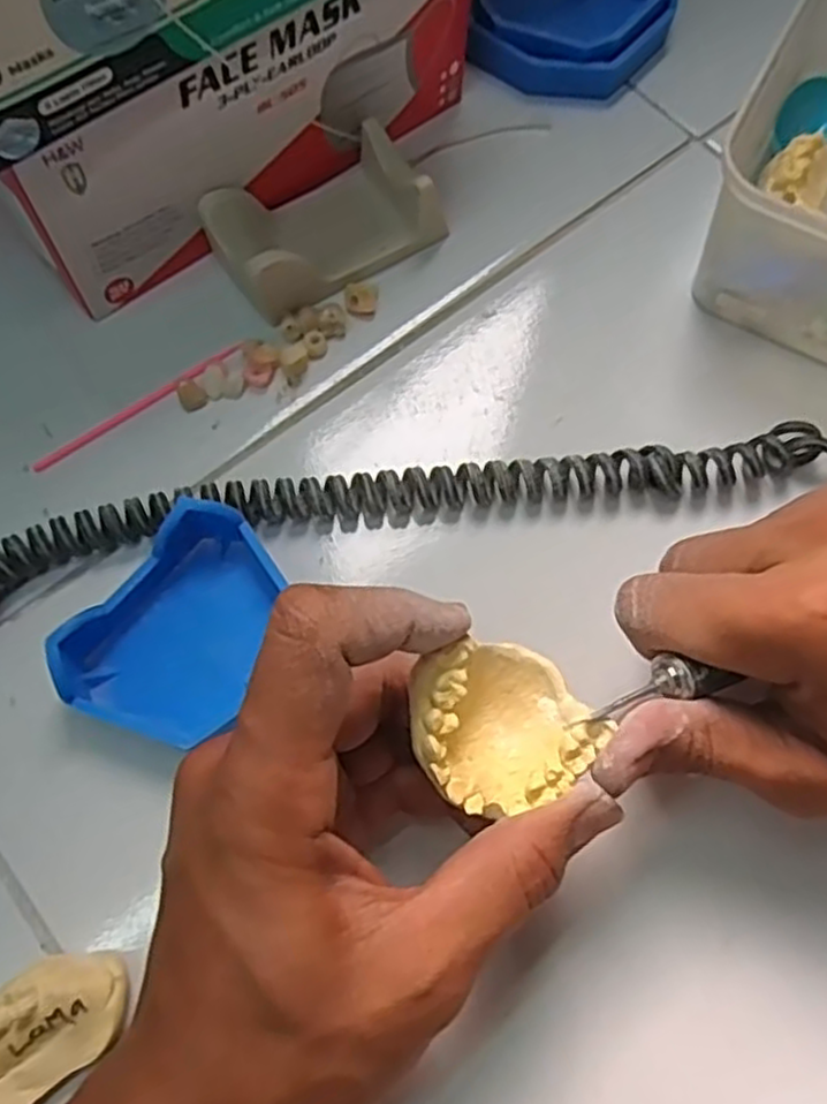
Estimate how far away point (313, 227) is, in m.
0.321
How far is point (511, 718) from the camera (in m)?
0.216
